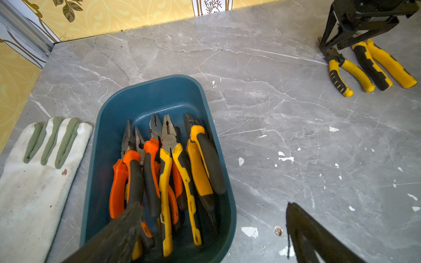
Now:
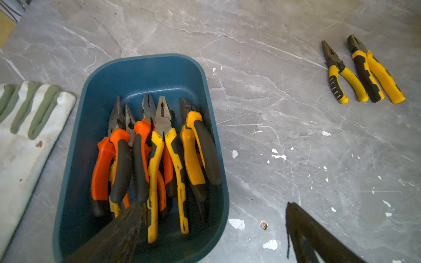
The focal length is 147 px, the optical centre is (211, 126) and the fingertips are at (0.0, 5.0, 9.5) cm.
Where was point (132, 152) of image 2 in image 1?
[143, 171]
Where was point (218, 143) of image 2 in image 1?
[220, 152]
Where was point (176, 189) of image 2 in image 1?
[186, 201]
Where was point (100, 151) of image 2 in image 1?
[115, 173]
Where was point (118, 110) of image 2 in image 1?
[129, 133]
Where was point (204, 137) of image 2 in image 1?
[207, 148]
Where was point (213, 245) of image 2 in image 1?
[224, 253]
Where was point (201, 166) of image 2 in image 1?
[207, 177]
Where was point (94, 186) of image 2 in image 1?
[112, 206]
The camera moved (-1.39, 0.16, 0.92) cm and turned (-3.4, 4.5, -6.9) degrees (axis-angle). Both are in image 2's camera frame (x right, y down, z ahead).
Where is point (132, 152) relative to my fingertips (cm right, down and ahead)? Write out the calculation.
Match in image 1: (143, 171)
Lens distortion: small
Corrected for the turn = (143, 171) rotated by (3.4, -4.5, 6.9) degrees = (125, 154)
Disparity in x = 125 - 132 = -7 px, too small to triangulate
Estimated depth ≈ 18.5 cm
Right of the camera ≈ -10.0 cm
Down from the camera ≈ 3.0 cm
From the fingertips = (right, down, depth) - fingertips = (-10.0, 3.0, 18.5) - (0.0, 5.0, 9.5) = (-10.0, -2.0, 9.0) cm
Between the fingers? no
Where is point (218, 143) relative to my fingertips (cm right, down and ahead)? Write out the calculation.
Match in image 1: (220, 152)
Lens distortion: small
Corrected for the turn = (220, 152) rotated by (3.4, -4.5, 6.9) degrees = (206, 143)
Disparity in x = 206 - 218 = -12 px
Pixels from centre = 206 - 211 = -5 px
Depth = (focal length * move right - pixels from centre * move ahead) / disparity = (147 * (-1.39) - (-5) * 0.92) / (-12) = (-204.33 - (-4.6)) / (-12) = -199.73 / (-12) = 16.6 cm
Right of the camera ≈ 0.7 cm
Down from the camera ≈ 1.7 cm
From the fingertips = (right, down, depth) - fingertips = (0.7, 1.7, 16.6) - (0.0, 5.0, 9.5) = (0.7, -3.3, 7.1) cm
Between the fingers? no
